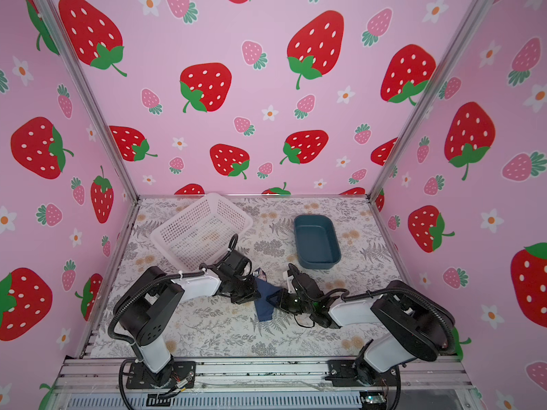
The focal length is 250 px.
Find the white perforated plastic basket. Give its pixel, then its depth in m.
(198, 236), 1.079 m
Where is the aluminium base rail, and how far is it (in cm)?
(256, 373), 76.9 cm
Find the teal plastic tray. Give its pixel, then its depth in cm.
(315, 237), 108.4 cm
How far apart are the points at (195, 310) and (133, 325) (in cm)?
43.9
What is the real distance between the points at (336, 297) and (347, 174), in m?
0.700
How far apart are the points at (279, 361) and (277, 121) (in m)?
0.858
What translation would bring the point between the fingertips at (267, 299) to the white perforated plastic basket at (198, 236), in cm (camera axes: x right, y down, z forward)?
-28.2, -21.5, 17.9
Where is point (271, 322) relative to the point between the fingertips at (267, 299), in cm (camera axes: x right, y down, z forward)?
0.7, 6.3, -4.5
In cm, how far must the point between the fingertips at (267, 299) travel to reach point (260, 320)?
7.9
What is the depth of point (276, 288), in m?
0.921
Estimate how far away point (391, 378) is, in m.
0.742
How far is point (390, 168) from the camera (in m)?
1.128
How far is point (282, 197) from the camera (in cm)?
124.9
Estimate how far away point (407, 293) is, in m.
0.502
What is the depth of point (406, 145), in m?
1.026
